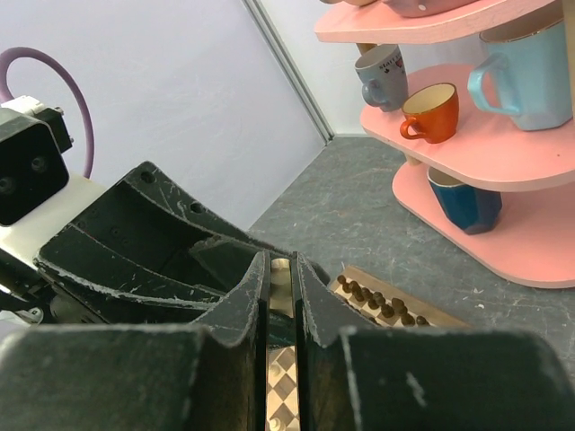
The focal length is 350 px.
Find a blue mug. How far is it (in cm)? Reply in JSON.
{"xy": [470, 206], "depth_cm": 47.0}
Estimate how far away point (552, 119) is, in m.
0.345
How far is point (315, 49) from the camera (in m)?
0.893
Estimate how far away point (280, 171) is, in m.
1.057
